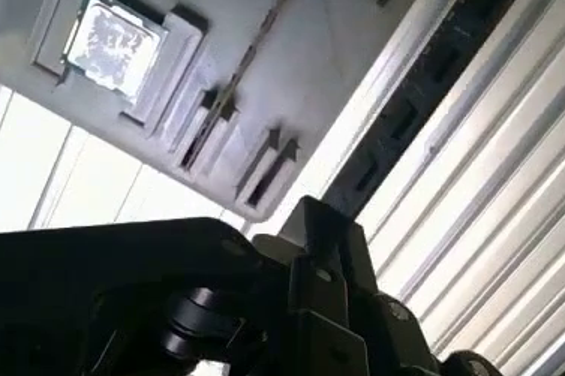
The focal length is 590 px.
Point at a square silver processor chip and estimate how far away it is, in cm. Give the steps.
Pixel: (116, 44)
Opposite edges: (75, 27), (150, 65)
Size in pixels = √((150 - 75)² + (65 - 27)²) = 84 px
Actual size ≈ 3.5 cm
Distance from the camera = focal length × actual size / size in pixels = 590 × 3.5 / 84 = 24.6 cm
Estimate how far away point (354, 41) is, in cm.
26.8
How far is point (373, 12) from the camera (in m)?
0.26
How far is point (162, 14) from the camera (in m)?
0.26
